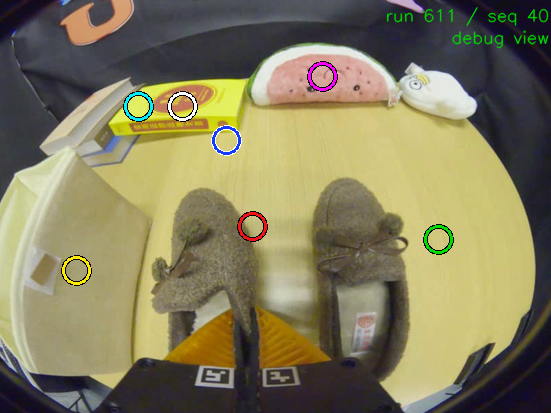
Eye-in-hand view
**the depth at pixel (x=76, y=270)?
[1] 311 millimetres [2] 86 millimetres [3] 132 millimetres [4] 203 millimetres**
[3] 132 millimetres

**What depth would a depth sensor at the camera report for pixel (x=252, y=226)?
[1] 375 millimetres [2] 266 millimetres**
[2] 266 millimetres

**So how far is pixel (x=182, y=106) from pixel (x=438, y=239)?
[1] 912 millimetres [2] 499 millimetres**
[2] 499 millimetres

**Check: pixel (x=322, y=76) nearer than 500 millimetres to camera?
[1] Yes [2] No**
[1] Yes

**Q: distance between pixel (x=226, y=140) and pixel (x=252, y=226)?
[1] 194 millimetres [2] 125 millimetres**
[1] 194 millimetres

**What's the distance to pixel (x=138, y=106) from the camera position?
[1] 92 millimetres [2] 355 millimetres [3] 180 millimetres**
[2] 355 millimetres

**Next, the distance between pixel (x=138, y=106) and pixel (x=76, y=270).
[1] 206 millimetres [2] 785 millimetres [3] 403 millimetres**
[3] 403 millimetres

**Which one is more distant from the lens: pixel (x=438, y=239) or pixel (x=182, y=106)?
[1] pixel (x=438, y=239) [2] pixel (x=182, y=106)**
[2] pixel (x=182, y=106)

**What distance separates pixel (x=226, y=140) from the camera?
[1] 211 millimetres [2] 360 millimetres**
[2] 360 millimetres

